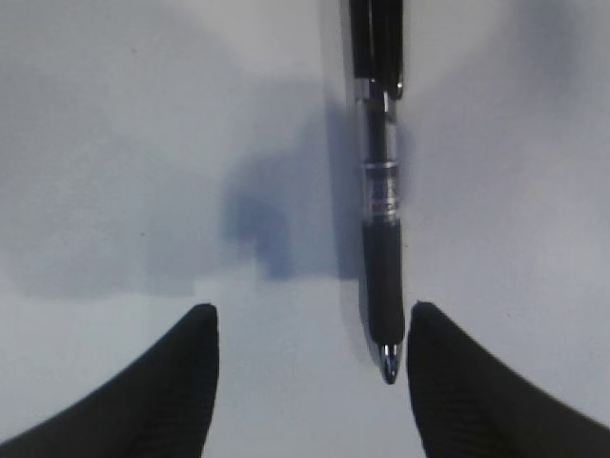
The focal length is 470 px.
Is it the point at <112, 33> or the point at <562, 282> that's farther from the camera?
point at <562, 282>
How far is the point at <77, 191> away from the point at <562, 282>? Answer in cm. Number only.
15.4
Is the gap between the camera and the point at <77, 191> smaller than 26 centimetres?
yes
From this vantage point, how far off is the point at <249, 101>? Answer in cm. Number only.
13.2
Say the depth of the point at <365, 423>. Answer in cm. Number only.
16.0
